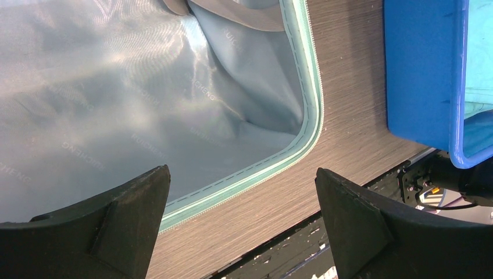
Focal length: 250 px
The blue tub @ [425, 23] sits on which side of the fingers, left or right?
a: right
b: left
a: right
